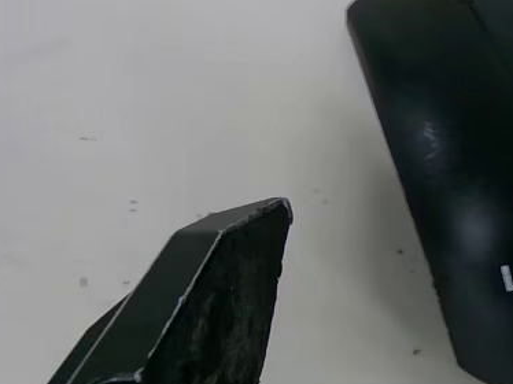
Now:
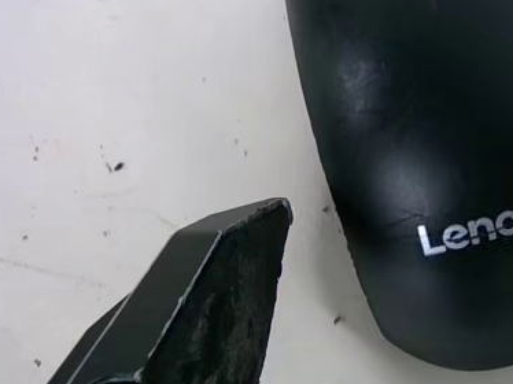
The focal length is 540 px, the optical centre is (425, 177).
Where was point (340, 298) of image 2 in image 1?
[419, 332]
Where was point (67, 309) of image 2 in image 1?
hidden
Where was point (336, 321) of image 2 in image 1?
[415, 353]
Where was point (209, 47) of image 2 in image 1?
[287, 108]
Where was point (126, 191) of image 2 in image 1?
hidden
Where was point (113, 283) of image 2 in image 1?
hidden
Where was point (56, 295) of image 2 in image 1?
hidden
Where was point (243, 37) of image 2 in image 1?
[318, 99]
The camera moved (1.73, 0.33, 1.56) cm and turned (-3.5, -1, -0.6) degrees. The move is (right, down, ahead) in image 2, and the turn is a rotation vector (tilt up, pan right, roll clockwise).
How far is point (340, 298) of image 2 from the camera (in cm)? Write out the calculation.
In image 1: (419, 332)
Lens distortion: small
With the camera's turn undone = (419, 332) rotated by (3.5, 1, 0.6) degrees = (427, 297)
Disparity in x = 427 - 340 = 87 px
Pixels from centre = 427 - 425 = 2 px
Depth = (focal length * move right - pixels from centre * move ahead) / disparity = (540 * 1.73 - 2 * 1.56) / 87 = (934.2 - 3.12) / 87 = 931.08 / 87 = 10.7 cm
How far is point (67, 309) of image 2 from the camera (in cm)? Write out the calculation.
In image 1: hidden, so can't triangulate
Estimated depth ~ 11.0 cm
